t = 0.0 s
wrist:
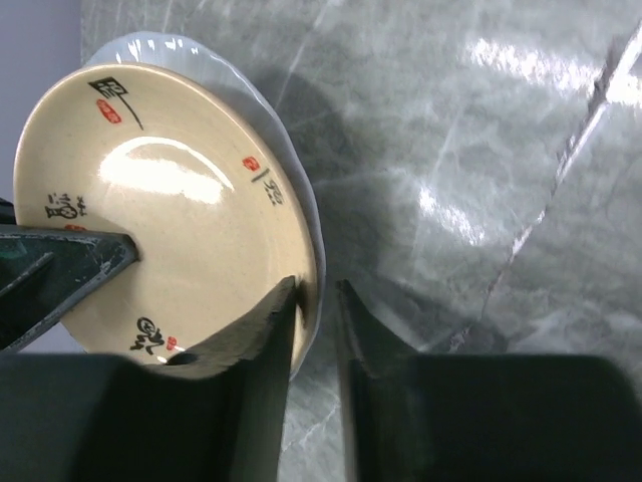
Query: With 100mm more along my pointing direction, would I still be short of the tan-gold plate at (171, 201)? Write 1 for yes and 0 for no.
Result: 0
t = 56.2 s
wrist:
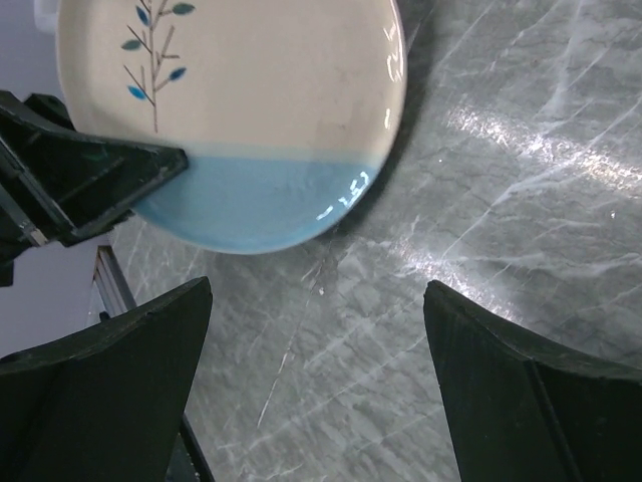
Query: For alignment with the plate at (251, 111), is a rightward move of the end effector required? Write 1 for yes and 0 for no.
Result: 0
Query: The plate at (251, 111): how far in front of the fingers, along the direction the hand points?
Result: Something like 126mm.
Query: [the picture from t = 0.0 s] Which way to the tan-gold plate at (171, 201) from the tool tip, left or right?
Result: It's left for the tan-gold plate at (171, 201).
